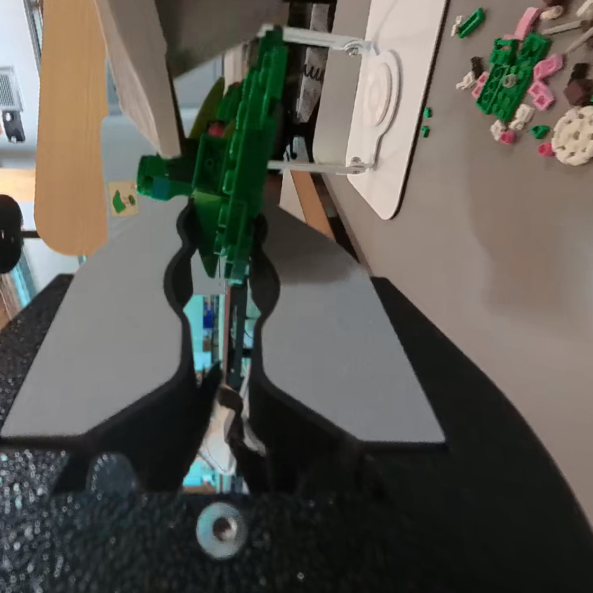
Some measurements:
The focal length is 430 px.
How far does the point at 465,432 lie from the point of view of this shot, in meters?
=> 0.074 m or so.
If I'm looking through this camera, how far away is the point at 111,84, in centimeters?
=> 38.5 cm.
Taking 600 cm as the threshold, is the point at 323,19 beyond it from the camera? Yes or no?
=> no
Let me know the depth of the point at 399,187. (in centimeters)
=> Estimated at 41.3 cm.
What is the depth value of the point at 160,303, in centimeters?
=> Maybe 8.4 cm.
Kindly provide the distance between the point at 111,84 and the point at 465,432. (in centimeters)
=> Just about 44.9 cm.
